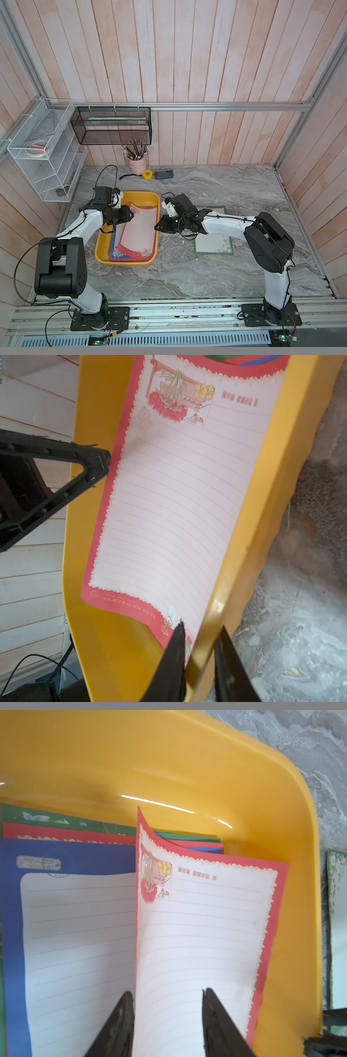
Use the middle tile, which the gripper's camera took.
I need to move sideways to line up with the yellow storage box at (x=121, y=654), and the move is nine centimetres to the left.
The gripper's remaining advance to be level with the yellow storage box at (x=121, y=654) is seven centimetres.
In the gripper's own frame, the yellow storage box at (x=121, y=654)'s up/down displacement from the approach line is thirteen centimetres down.
